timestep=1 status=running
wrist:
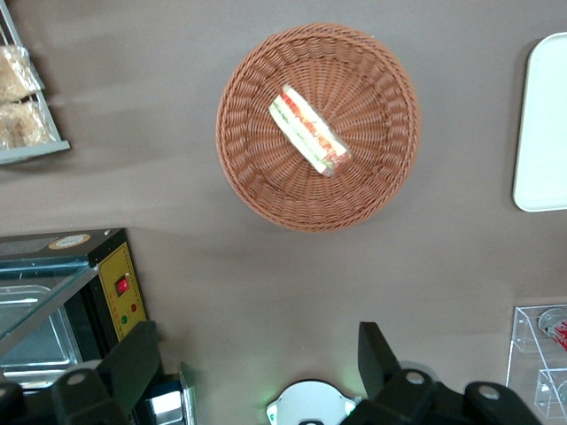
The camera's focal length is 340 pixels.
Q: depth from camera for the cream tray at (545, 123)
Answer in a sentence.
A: The cream tray at (545, 123) sits 52.9 centimeters from the camera.
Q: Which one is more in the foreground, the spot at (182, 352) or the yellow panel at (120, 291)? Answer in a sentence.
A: Out of the spot at (182, 352) and the yellow panel at (120, 291), closest to the camera is the yellow panel at (120, 291).
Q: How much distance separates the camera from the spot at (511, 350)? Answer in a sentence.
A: Along the camera's viewing axis, the spot at (511, 350) is 66.5 centimeters out.
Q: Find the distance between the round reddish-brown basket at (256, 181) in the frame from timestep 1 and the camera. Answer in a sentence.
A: The distance between the lens and the round reddish-brown basket at (256, 181) in the frame from timestep 1 is 55.7 centimeters.
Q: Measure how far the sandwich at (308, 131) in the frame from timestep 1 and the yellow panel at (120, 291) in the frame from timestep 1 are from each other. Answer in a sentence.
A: Going straight from the sandwich at (308, 131) in the frame from timestep 1 to the yellow panel at (120, 291) in the frame from timestep 1 covers 41.3 centimeters.
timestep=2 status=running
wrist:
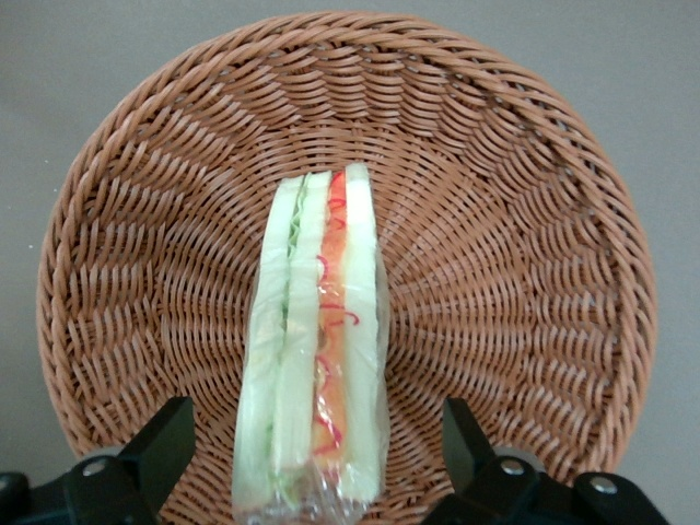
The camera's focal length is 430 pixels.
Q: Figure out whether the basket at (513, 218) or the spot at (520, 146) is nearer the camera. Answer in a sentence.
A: For the spot at (520, 146) versus the basket at (513, 218), closer to the camera is the spot at (520, 146).
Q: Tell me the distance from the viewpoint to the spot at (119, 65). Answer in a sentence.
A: From the lens, the spot at (119, 65) is about 24.4 centimeters away.
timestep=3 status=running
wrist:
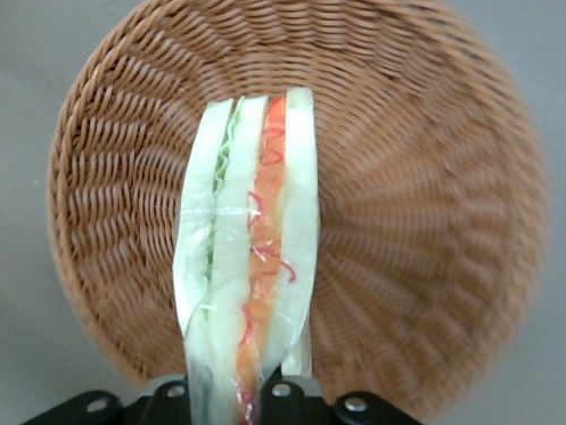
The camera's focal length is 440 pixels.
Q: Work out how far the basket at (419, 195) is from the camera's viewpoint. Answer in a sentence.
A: The basket at (419, 195) has a depth from the camera of 28.2 centimeters.
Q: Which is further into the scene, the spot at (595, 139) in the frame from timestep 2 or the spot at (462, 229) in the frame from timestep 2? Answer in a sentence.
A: Between the spot at (595, 139) in the frame from timestep 2 and the spot at (462, 229) in the frame from timestep 2, the object deeper in the scene is the spot at (462, 229) in the frame from timestep 2.
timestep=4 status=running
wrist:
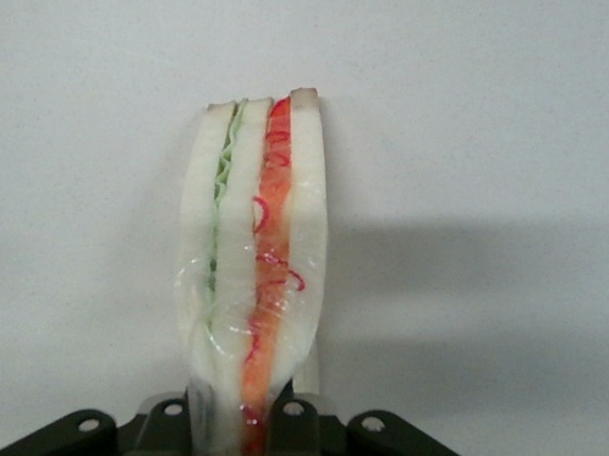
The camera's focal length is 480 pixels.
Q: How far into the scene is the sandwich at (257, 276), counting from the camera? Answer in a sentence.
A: From the lens, the sandwich at (257, 276) is about 13.4 centimeters away.
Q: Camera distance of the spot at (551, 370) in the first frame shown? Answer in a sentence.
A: The camera sees the spot at (551, 370) in the first frame shown at a depth of 67.4 centimeters.
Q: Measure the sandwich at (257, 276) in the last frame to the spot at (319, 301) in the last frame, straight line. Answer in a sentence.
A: Between the sandwich at (257, 276) in the last frame and the spot at (319, 301) in the last frame, the distance is 1.9 centimeters.
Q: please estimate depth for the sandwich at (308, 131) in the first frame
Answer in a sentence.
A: The photo places the sandwich at (308, 131) in the first frame at a depth of 45.7 centimeters.
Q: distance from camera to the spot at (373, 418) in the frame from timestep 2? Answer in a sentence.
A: From the lens, the spot at (373, 418) in the frame from timestep 2 is about 14.6 centimeters away.
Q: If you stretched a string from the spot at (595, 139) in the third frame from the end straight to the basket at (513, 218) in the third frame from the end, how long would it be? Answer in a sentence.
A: The straight-line distance between the spot at (595, 139) in the third frame from the end and the basket at (513, 218) in the third frame from the end is 5.7 centimeters.
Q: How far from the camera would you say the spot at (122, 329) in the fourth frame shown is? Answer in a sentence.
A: The estimated depth of the spot at (122, 329) in the fourth frame shown from the camera is 21.4 centimeters.
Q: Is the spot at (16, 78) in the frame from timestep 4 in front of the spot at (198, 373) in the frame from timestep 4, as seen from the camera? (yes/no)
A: no
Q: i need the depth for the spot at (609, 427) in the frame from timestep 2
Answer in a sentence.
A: The range from the camera to the spot at (609, 427) in the frame from timestep 2 is 19.4 centimeters.
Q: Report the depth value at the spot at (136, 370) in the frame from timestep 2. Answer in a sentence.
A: The spot at (136, 370) in the frame from timestep 2 lies at roughly 24.2 centimeters from the camera.
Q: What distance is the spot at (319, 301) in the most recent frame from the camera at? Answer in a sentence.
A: The estimated depth of the spot at (319, 301) in the most recent frame from the camera is 13.4 centimeters.
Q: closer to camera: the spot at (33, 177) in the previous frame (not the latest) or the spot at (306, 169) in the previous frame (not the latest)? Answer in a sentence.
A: The nearer to the camera, of the spot at (33, 177) in the previous frame (not the latest) and the spot at (306, 169) in the previous frame (not the latest), is the spot at (306, 169) in the previous frame (not the latest).
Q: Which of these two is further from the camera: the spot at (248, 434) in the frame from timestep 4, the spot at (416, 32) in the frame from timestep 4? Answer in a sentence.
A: Between the spot at (248, 434) in the frame from timestep 4 and the spot at (416, 32) in the frame from timestep 4, the object deeper in the scene is the spot at (416, 32) in the frame from timestep 4.
